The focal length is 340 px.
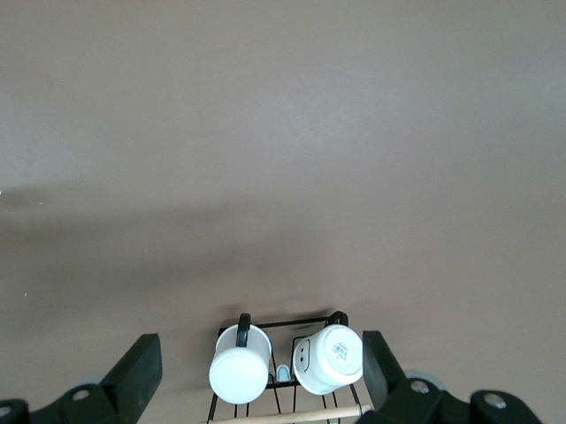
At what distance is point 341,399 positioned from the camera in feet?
2.031

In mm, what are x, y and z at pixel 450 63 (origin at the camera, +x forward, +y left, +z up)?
(579, -282, 257)

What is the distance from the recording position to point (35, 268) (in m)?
0.601

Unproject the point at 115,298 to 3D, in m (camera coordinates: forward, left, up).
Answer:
(0.617, 0.308, -0.154)

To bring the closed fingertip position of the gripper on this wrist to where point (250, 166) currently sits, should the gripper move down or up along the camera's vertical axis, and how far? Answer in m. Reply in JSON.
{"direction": "up", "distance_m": 0.141}

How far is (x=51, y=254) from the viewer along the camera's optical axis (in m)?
0.599

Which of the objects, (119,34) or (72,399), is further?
(119,34)

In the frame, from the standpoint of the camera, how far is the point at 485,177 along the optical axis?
2.011 feet

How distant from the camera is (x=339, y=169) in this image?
0.599 meters

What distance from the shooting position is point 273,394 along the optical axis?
0.630 m

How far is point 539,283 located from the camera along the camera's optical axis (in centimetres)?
65.0

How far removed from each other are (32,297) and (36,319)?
0.042 meters

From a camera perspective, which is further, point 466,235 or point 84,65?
point 466,235

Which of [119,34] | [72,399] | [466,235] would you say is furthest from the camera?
[466,235]

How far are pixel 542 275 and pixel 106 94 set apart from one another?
853 mm

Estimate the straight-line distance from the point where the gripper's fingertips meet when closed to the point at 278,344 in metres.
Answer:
0.515

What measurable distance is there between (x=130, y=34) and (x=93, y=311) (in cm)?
48.5

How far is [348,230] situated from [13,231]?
0.587 m

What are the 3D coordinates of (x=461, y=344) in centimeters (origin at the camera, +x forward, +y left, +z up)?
(66.3, -34.3, -25.6)

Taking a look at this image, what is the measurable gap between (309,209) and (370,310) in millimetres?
226

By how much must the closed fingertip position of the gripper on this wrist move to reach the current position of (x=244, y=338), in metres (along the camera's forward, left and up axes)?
(0.343, 0.050, -0.126)

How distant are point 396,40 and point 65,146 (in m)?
0.585

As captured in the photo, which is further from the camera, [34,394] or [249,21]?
[34,394]

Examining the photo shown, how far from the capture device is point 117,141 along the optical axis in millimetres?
575

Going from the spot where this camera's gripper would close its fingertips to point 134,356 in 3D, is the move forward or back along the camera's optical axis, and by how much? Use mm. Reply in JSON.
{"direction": "back", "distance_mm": 36}

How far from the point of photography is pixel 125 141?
57.5 cm

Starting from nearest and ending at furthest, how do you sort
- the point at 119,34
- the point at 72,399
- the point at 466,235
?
the point at 72,399, the point at 119,34, the point at 466,235
